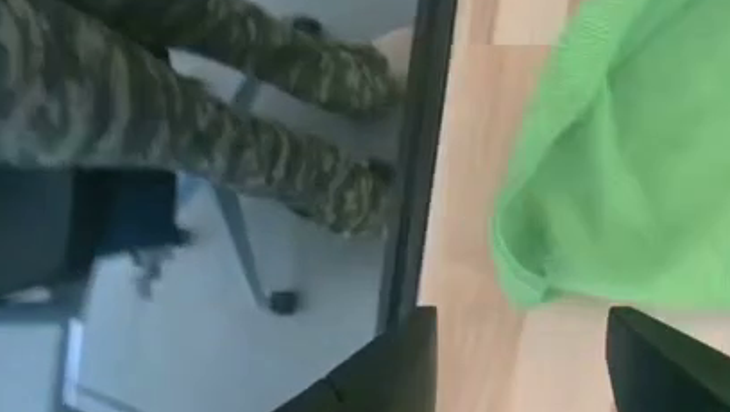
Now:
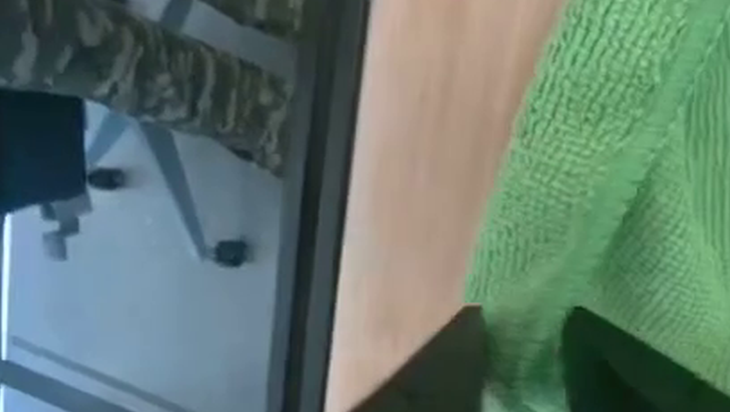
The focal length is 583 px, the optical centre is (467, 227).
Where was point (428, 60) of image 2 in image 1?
[482, 99]
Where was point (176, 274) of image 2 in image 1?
[233, 325]
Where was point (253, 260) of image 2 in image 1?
[303, 308]
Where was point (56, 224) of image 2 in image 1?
[143, 270]
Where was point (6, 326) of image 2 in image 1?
[74, 377]
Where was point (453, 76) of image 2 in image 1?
[496, 107]
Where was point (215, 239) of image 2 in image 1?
[270, 290]
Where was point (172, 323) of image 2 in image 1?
[227, 371]
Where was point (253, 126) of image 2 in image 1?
[315, 190]
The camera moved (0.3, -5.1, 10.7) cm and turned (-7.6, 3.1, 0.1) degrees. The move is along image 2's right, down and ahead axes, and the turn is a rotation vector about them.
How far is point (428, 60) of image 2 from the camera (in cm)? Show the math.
Same point in image 1: (482, 99)
Lens distortion: small
Corrected for the turn = (482, 99) rotated by (7.6, -3.1, -0.1) degrees = (450, 15)
Disparity in y = 15 - 60 = -45 px
Pixels from centre = 15 - 227 = -212 px
Depth = (focal length * move down - pixels from centre * move ahead) / disparity = (583 * (-5.1) - (-212) * 10.7) / (-45) = (-2973.3 - (-2268.4)) / (-45) = -704.9 / (-45) = 15.7 cm
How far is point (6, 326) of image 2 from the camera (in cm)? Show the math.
Same point in image 1: (74, 377)
Lens distortion: too large to triangulate
Depth ~ 145.4 cm
